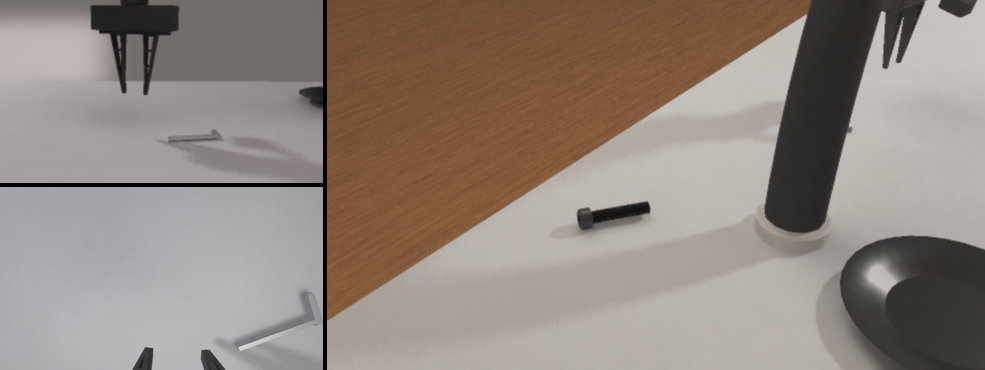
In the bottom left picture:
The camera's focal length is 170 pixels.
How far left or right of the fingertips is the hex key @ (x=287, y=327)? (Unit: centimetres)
11.4 to the right

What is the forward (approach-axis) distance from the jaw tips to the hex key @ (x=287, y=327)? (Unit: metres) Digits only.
0.058

